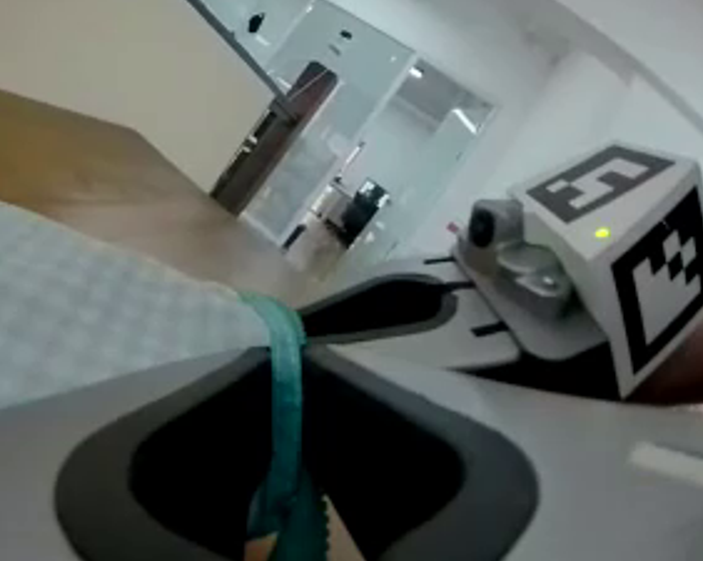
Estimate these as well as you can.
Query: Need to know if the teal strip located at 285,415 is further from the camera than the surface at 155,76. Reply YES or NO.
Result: NO
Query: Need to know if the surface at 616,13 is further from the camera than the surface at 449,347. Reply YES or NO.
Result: YES
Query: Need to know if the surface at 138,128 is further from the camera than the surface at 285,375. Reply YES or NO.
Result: YES
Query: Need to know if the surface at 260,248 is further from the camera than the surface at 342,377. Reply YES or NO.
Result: YES
